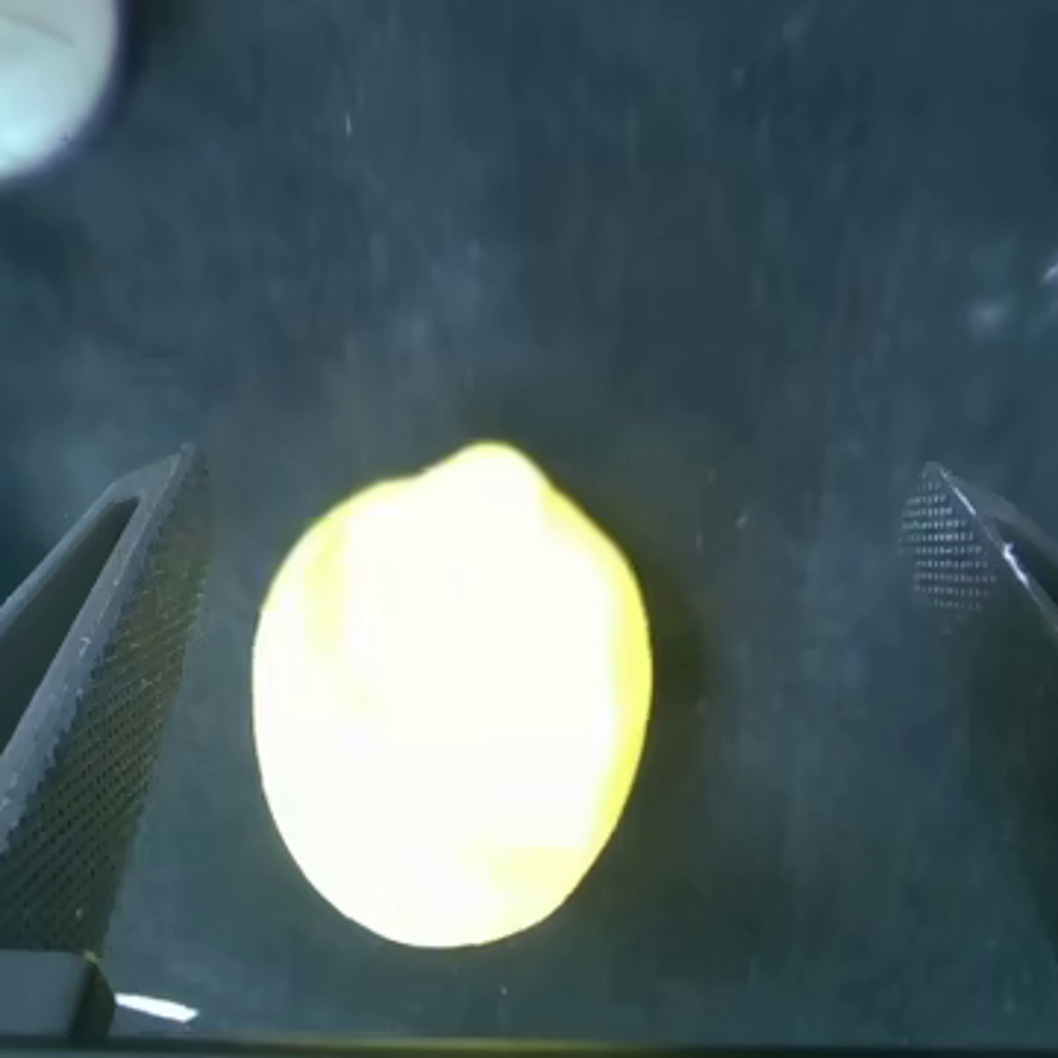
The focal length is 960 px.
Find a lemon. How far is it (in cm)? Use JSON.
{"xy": [454, 706], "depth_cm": 13.9}
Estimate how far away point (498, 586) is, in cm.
14.0
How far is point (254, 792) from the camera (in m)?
0.204
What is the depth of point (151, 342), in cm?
17.9
